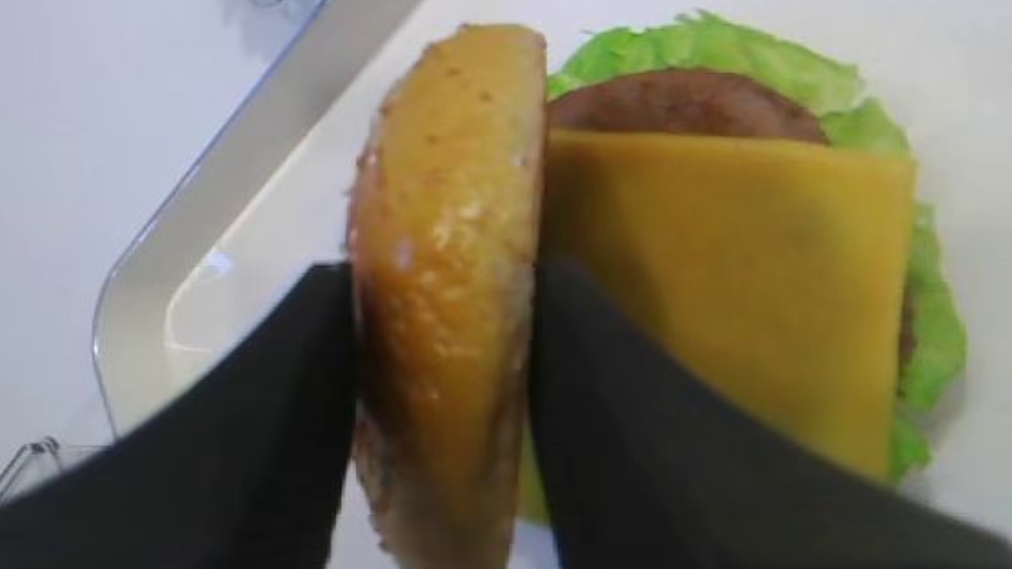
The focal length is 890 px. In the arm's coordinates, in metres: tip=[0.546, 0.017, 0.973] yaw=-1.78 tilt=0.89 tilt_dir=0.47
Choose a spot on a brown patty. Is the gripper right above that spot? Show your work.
Brown patty: at (676, 102)
Spot straight below the gripper: (439, 359)
Error right in the image: about 0.013 m
Error up in the image: about 0.050 m
Image right, in the arm's axes = (cos(yaw), sin(yaw)) = (cos(-1.78), sin(-1.78)) = (-0.208, -0.978)
Image up, in the arm's axes = (-sin(yaw), cos(yaw)) = (0.978, -0.208)
Move = error right * image right + error up * image up = 0.013 * (-0.208, -0.978) + 0.050 * (0.978, -0.208) = (0.046, -0.023) m
Target = tip + move = (0.546, 0.017) + (0.046, -0.023) = (0.592, -0.006) m
Distance to move = sqrt(0.046^2 + (-0.023)^2) = 0.051 m
Lined up (within 0.02 m)? 0.051 >= 0.02, so no
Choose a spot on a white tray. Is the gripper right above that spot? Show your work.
White tray: at (160, 324)
Spot straight below the gripper: (439, 359)
Error right in the image: about -0.226 m
Error up in the image: about 0.025 m
Image right, in the arm's axes = (cos(yaw), sin(yaw)) = (cos(-1.78), sin(-1.78)) = (-0.208, -0.978)
Image up, in the arm's axes = (-sin(yaw), cos(yaw)) = (0.978, -0.208)
Move = error right * image right + error up * image up = -0.226 * (-0.208, -0.978) + 0.025 * (0.978, -0.208) = (0.071, 0.216) m
Target = tip + move = (0.546, 0.017) + (0.071, 0.216) = (0.617, 0.233) m
Distance to move = sqrt(0.071^2 + 0.216^2) = 0.227 m
Lined up (within 0.02 m)? 0.227 >= 0.02, so no
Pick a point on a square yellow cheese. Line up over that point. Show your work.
Square yellow cheese: at (740, 277)
Spot straight below the gripper: (439, 359)
Error right in the image: about 0.020 m
Error up in the image: about 0.016 m
Image right, in the arm's axes = (cos(yaw), sin(yaw)) = (cos(-1.78), sin(-1.78)) = (-0.208, -0.978)
Image up, in the arm's axes = (-sin(yaw), cos(yaw)) = (0.978, -0.208)
Move = error right * image right + error up * image up = 0.020 * (-0.208, -0.978) + 0.016 * (0.978, -0.208) = (0.011, -0.023) m
Target = tip + move = (0.546, 0.017) + (0.011, -0.023) = (0.557, -0.006) m
Distance to move = sqrt(0.011^2 + (-0.023)^2) = 0.025 m
Lined up to begin with (within 0.02 m)? 0.025 >= 0.02, so no
